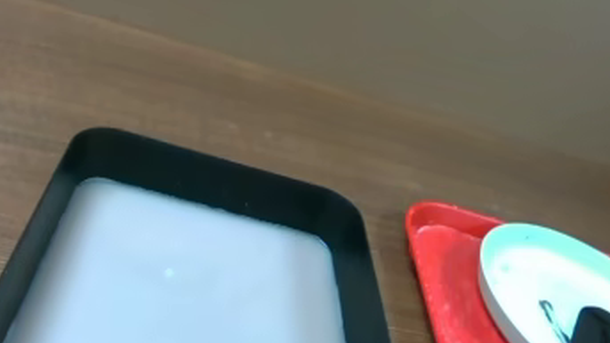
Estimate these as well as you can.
Which way does the red tray at pixel (450, 322) travel if it's shoved outward, away from the photo's middle, left or right? right
With the camera turning rightward, would whatever is at the centre of the current view leave the shot earlier or later than the blue plate at pixel (566, 304)? earlier
